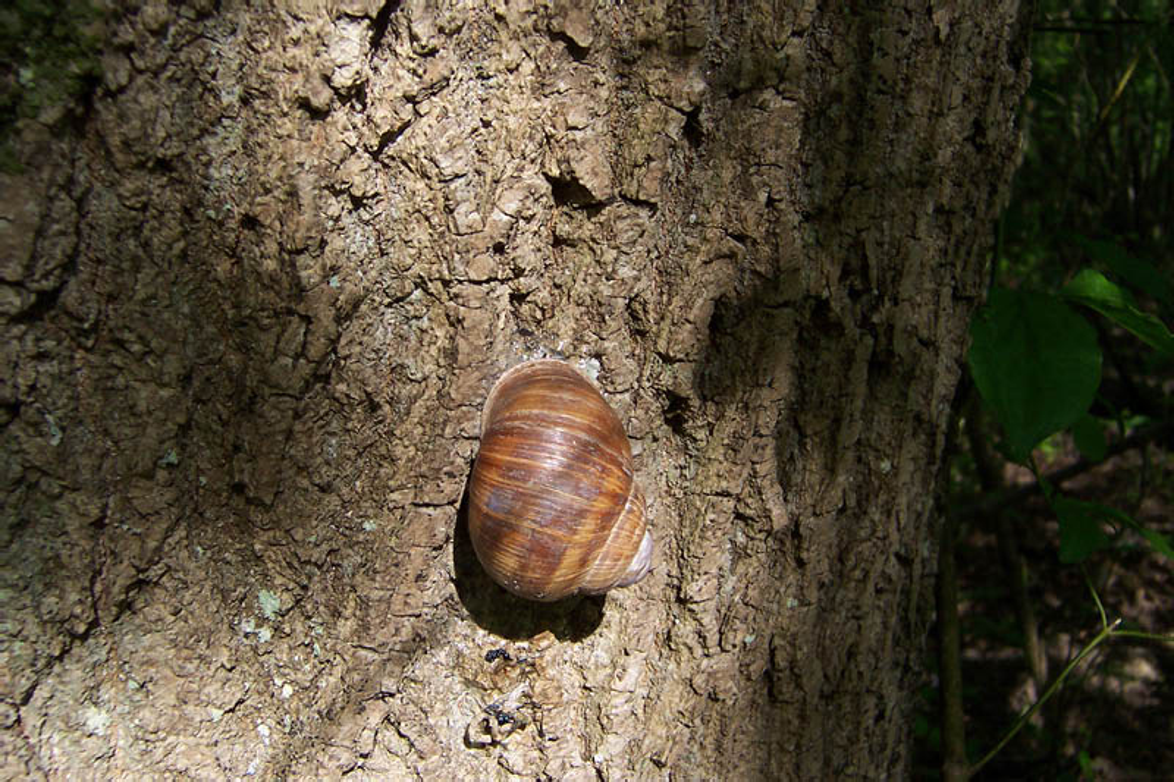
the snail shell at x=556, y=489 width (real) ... 2.9 cm
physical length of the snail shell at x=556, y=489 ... 4.1 cm
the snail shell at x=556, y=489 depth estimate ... 15.7 cm
